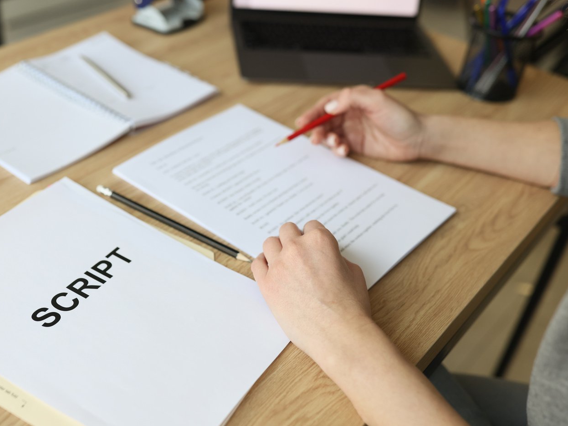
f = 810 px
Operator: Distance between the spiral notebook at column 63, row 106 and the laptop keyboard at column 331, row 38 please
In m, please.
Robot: about 0.373 meters
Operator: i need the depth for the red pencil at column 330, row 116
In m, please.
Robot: about 0.875 meters
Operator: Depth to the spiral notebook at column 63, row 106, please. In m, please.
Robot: about 0.896 meters
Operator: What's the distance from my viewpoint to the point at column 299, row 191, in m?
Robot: about 0.812 meters
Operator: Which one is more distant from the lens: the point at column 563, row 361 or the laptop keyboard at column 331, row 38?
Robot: the laptop keyboard at column 331, row 38
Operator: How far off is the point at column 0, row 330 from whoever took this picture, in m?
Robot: about 0.661 meters
